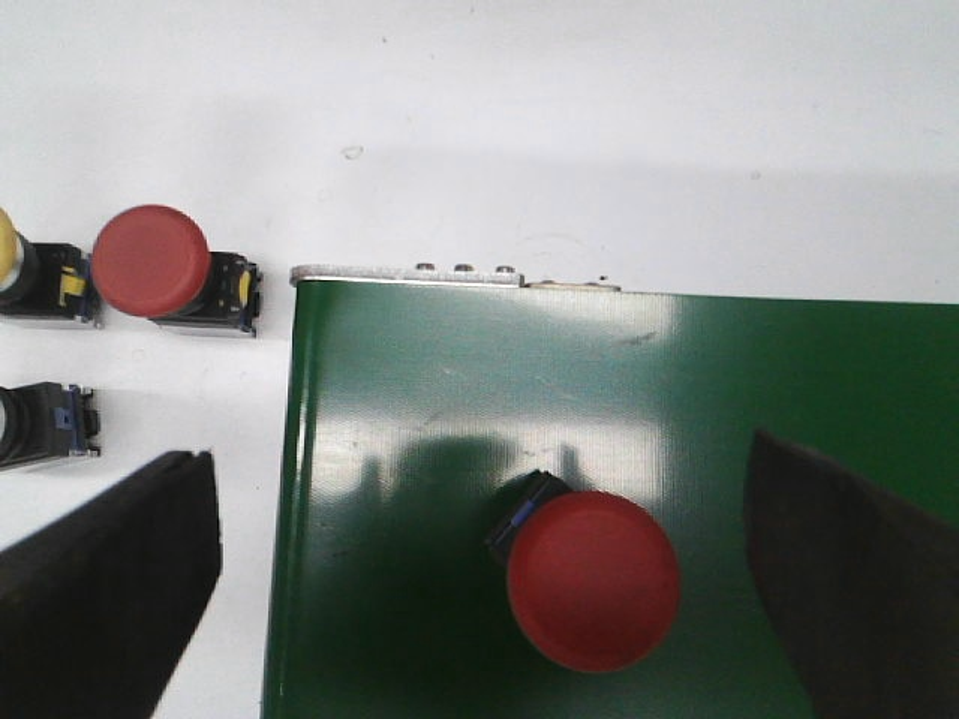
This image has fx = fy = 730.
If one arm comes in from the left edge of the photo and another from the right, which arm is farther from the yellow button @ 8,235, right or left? Right
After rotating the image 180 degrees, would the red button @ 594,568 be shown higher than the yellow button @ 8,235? Yes
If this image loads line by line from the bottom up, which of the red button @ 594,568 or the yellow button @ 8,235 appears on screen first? The red button
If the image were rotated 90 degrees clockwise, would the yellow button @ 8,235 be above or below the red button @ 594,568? Above
